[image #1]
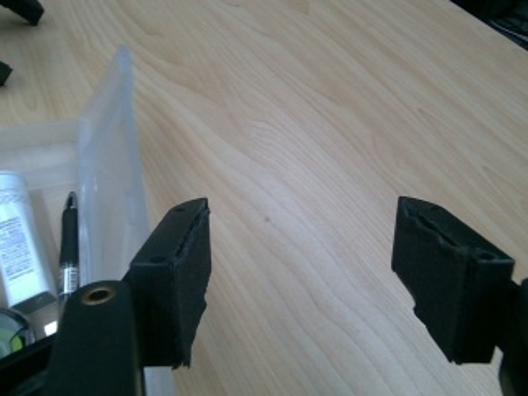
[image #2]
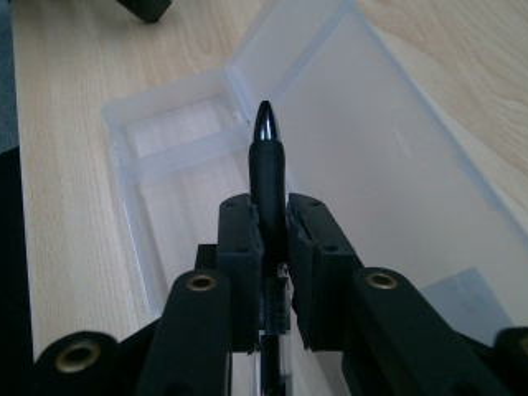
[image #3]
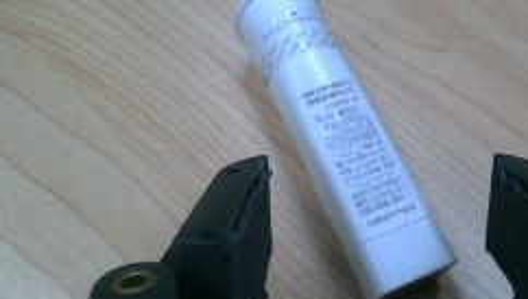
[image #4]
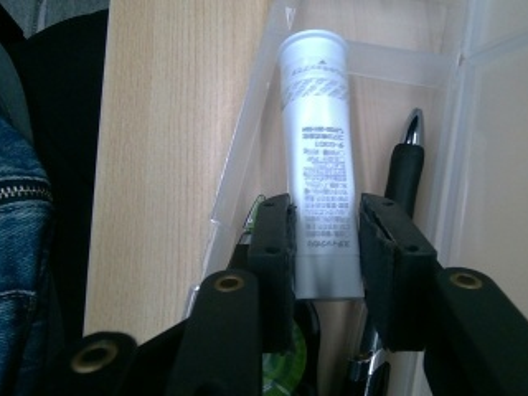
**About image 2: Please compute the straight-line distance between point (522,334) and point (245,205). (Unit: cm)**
approx. 6.2 centimetres

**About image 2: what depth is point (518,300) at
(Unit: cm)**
approx. 16.7 centimetres

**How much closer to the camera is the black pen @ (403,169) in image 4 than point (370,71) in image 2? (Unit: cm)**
9.3 centimetres

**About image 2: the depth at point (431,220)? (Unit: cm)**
approx. 18.2 centimetres

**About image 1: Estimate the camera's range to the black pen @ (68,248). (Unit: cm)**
approx. 21.8 centimetres

